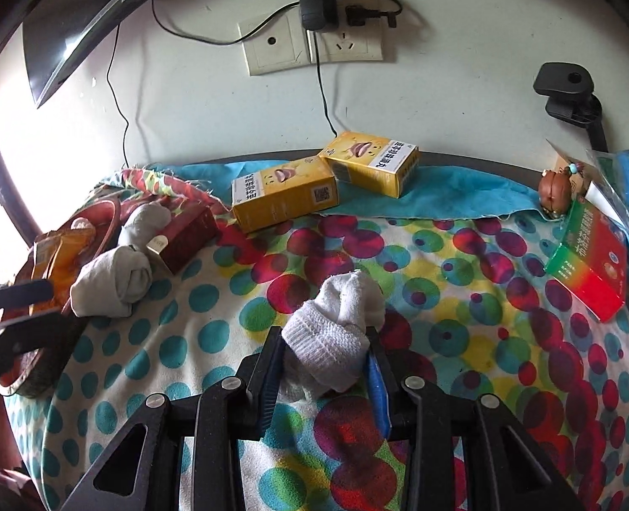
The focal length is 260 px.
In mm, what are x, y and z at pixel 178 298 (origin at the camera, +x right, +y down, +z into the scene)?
(-103, 32, 174)

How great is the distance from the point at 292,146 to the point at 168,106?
0.232 meters

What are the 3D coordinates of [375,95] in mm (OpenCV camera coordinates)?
(72, -194, 264)

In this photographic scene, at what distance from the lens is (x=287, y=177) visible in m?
0.212

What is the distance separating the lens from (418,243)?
0.178 meters

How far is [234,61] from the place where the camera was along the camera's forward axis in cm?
26.2

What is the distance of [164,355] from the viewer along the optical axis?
14.3cm

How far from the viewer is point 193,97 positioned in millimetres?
311

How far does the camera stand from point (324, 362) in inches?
3.71

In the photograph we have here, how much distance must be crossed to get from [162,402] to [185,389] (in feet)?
0.248

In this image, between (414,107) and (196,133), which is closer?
(414,107)

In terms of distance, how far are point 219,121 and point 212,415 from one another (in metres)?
0.389

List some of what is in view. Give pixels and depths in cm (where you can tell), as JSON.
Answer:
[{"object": "black clamp", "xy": [570, 91]}, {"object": "rolled white sock", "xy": [336, 315], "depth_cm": 11.0}, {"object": "dotted cloth", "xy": [470, 339], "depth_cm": 12.0}, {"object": "socket plate", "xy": [310, 46], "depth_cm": 22.9}]

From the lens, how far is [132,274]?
0.544 feet

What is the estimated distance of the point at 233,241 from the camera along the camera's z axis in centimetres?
21.2

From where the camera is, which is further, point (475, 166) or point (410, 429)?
point (475, 166)
